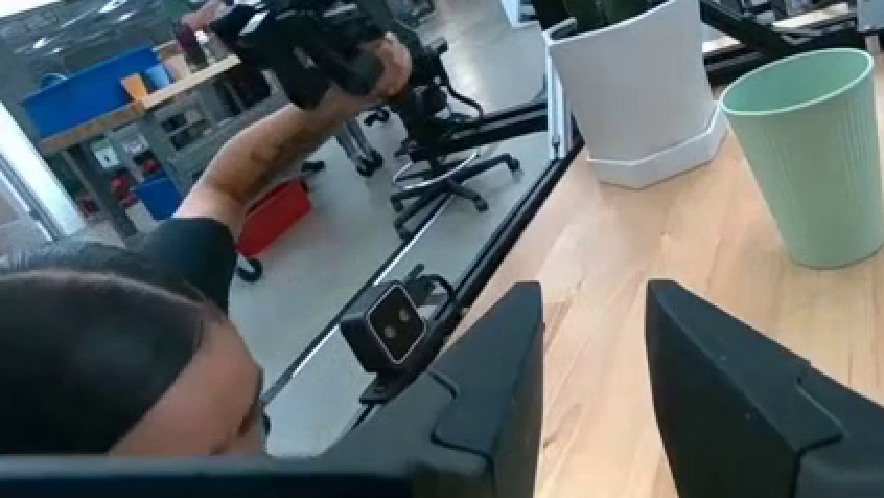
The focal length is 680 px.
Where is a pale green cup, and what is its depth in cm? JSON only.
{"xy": [801, 109], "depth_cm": 33.3}
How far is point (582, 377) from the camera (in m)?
0.387
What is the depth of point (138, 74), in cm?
322.8
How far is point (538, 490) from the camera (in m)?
0.324
